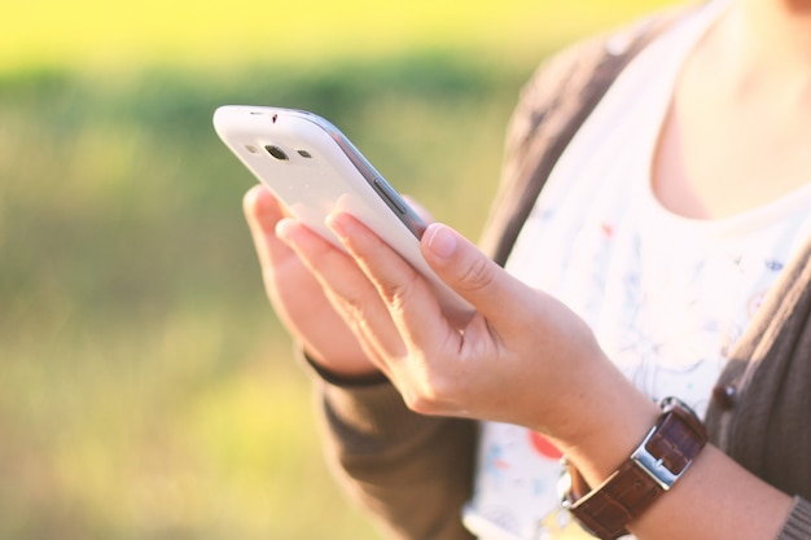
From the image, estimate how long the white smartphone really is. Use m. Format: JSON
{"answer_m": 0.128}

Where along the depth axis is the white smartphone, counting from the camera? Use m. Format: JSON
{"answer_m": 0.707}

